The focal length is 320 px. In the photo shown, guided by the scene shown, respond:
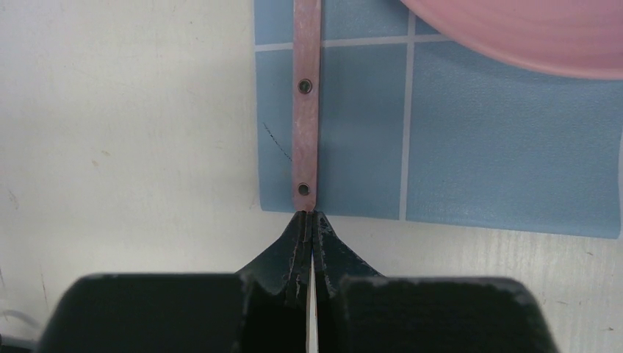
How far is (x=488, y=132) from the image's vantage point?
13.3cm

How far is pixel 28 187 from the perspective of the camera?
0.205 metres

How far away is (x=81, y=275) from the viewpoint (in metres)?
0.208

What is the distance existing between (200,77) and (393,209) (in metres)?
0.116

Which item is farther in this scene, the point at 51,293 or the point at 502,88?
the point at 51,293

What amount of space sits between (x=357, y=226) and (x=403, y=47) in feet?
0.274

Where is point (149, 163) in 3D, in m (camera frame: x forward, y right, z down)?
(0.179, -0.094, -0.009)

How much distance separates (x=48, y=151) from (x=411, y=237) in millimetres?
219

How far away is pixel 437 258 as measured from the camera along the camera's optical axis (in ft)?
0.493

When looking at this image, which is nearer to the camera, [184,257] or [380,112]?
[380,112]

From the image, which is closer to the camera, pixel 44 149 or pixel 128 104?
pixel 128 104

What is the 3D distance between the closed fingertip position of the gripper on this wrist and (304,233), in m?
0.037

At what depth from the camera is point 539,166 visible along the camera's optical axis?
13.1cm

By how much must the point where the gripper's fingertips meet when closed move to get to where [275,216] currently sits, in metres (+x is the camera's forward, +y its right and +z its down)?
(0.016, -0.020, 0.001)

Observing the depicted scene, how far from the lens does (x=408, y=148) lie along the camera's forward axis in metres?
0.142

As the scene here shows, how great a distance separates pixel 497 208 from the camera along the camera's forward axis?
0.138m

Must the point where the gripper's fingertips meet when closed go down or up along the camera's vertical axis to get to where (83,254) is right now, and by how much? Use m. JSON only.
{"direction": "down", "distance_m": 0.031}

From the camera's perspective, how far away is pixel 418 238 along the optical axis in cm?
15.0

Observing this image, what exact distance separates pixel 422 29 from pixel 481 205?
0.260 feet

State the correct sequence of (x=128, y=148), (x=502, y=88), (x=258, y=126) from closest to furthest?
(x=502, y=88) < (x=258, y=126) < (x=128, y=148)

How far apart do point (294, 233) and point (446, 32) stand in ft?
0.278

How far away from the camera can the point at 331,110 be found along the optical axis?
5.78 inches

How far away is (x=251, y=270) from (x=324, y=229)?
40 millimetres

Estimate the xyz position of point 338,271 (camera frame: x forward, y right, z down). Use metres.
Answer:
(0.079, 0.006, 0.023)

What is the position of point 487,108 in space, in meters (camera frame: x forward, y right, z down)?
(0.131, 0.071, -0.029)

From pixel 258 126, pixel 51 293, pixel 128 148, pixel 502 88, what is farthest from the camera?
pixel 51 293

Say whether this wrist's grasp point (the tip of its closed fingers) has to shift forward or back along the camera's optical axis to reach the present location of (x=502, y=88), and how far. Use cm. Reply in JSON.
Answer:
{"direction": "back", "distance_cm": 2.1}
